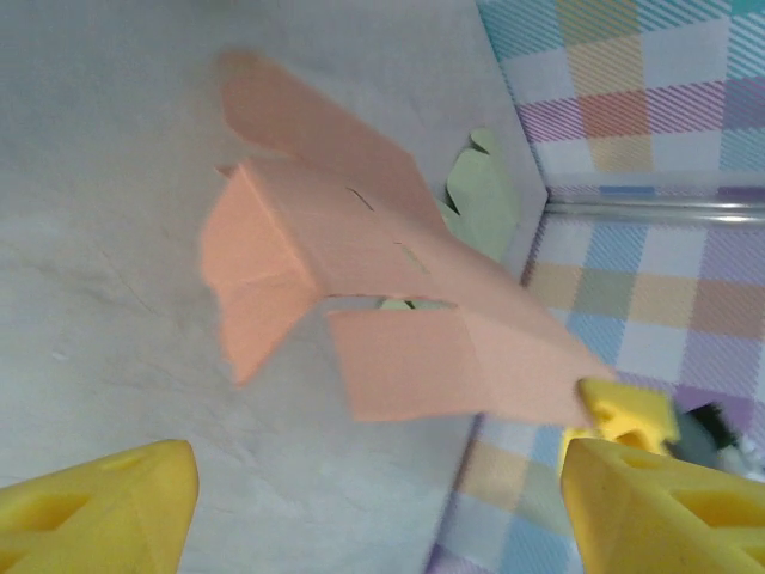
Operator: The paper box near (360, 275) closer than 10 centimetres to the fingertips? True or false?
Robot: True.
